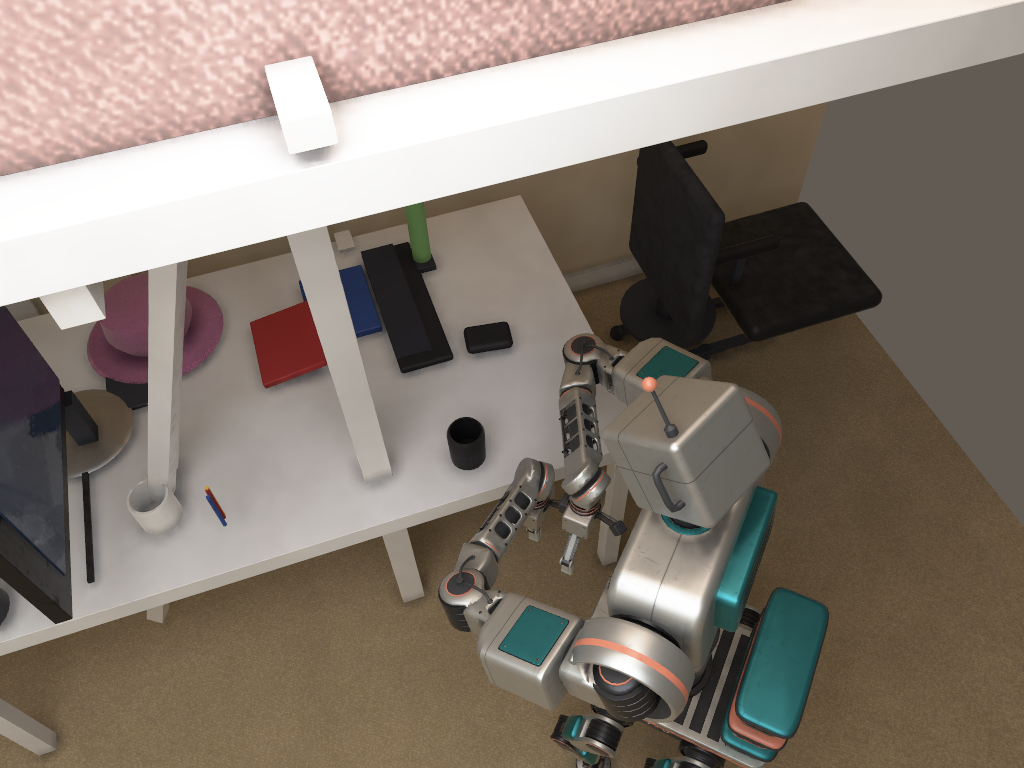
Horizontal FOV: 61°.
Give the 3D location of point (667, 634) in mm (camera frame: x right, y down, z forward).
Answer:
(258, 416, 1437)

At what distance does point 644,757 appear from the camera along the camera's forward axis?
8.018 feet

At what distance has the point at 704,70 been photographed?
3.162ft

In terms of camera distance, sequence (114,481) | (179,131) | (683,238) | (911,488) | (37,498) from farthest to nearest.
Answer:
1. (911,488)
2. (683,238)
3. (114,481)
4. (37,498)
5. (179,131)

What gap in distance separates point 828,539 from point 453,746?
136.1cm

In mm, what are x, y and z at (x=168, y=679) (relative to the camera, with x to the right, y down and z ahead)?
(-1037, 892, 2614)

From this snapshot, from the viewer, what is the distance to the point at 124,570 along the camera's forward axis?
6.647ft

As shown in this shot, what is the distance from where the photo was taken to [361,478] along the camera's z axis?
7.083 ft

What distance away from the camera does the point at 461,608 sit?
5.294 ft

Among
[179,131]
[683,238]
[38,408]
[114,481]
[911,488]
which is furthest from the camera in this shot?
[911,488]

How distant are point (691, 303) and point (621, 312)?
2.458ft

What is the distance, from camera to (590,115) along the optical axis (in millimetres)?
948

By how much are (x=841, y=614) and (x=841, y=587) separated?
0.298 ft

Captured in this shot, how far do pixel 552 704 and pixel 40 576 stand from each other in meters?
1.013

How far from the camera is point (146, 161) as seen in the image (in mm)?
894

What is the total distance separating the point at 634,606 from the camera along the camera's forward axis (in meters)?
1.441

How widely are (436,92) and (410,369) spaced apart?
4.700 ft

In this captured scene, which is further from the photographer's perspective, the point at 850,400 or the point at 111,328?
the point at 850,400

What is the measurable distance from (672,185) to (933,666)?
1618 millimetres

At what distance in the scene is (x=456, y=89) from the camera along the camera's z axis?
3.134 feet

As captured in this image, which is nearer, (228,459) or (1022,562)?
(228,459)

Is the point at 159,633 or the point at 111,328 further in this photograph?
the point at 159,633

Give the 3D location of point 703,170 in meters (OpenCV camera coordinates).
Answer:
(0.722, -0.805, 3.264)
